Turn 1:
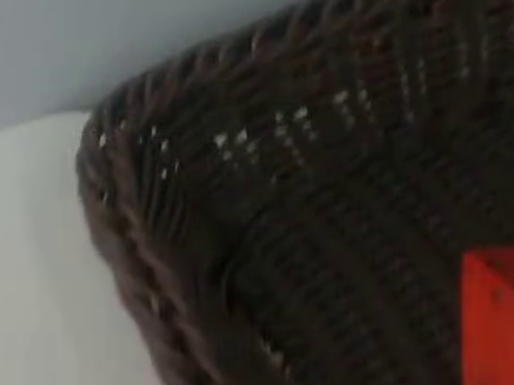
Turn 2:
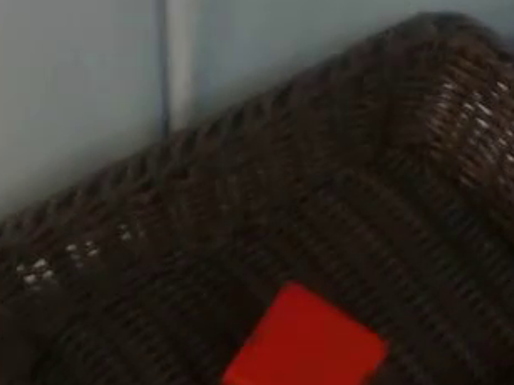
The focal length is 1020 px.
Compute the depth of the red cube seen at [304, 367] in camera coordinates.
around 40.3 cm
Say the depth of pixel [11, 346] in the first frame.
around 33.9 cm
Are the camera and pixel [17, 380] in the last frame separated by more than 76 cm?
no
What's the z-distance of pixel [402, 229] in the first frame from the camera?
around 34.0 cm
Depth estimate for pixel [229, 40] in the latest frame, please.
around 46.2 cm
